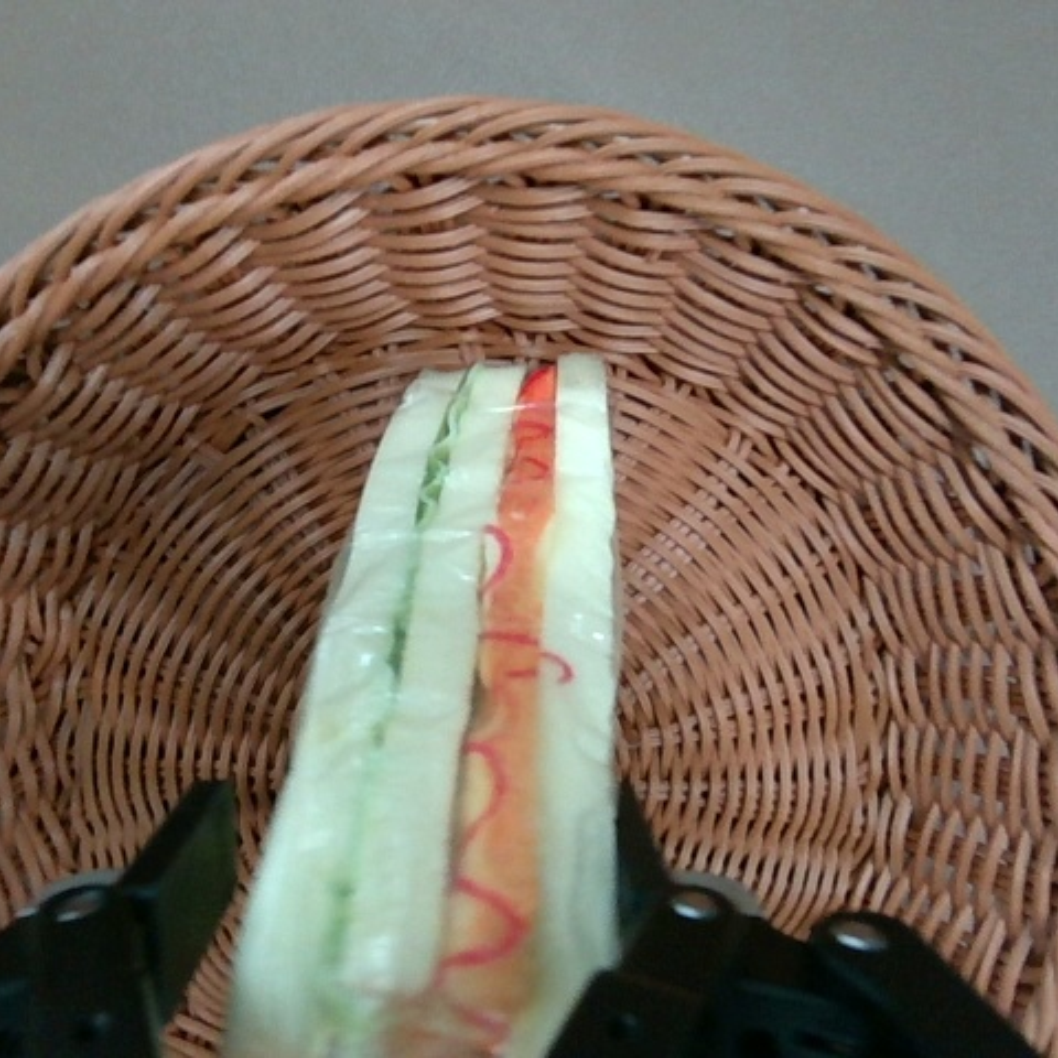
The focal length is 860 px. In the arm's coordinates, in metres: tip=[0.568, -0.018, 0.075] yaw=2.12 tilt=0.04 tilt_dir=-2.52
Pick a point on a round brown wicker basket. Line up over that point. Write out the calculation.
Round brown wicker basket: at (880, 706)
Spot straight below the gripper: (418, 814)
Gap right in the image ≈ 0.117 m
Gap up in the image ≈ 0.000 m
Image right, in the arm's axes = (cos(yaw), sin(yaw)) = (cos(2.12), sin(2.12)) = (-0.522, 0.853)
Image up, in the arm's axes = (-sin(yaw), cos(yaw)) = (-0.853, -0.522)
Move = gap right * image right + gap up * image up = 0.117 * (-0.522, 0.853) + 0.000 * (-0.853, -0.522) = (-0.061, 0.100) m
Goal = tip + move = (0.568, -0.018) + (-0.061, 0.100) = (0.507, 0.082) m
Distance to move = sqrt((-0.061)^2 + 0.100^2) = 0.117 m
Lined up to begin with (within 0.02 m)? 0.117 >= 0.02, so no
